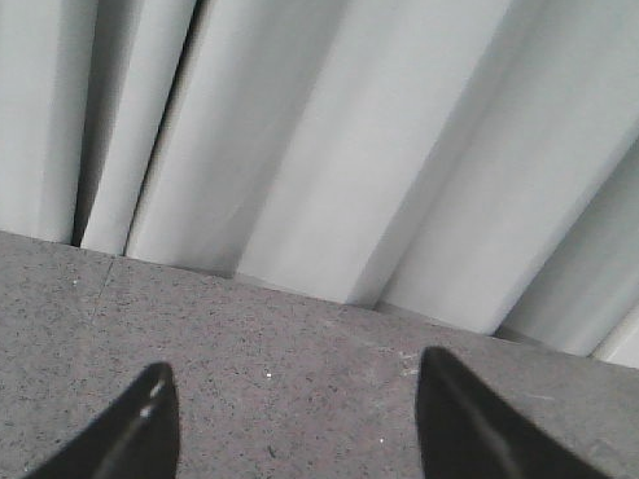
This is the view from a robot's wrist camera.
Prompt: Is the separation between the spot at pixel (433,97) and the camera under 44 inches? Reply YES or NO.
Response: YES

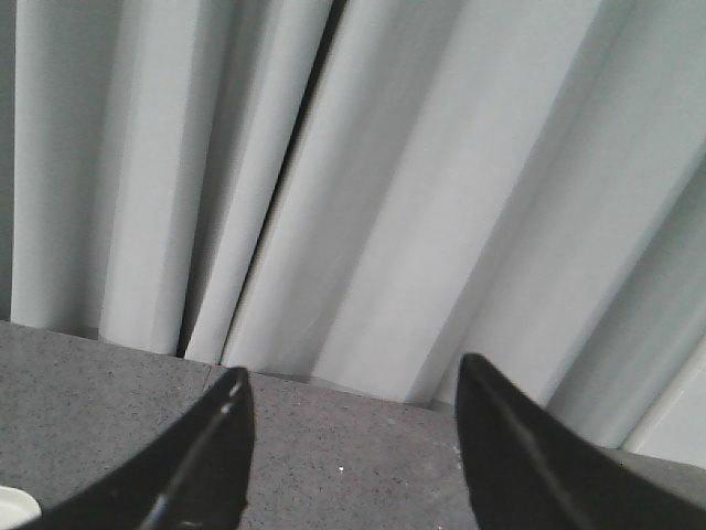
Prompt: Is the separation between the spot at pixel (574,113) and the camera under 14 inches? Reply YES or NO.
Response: NO

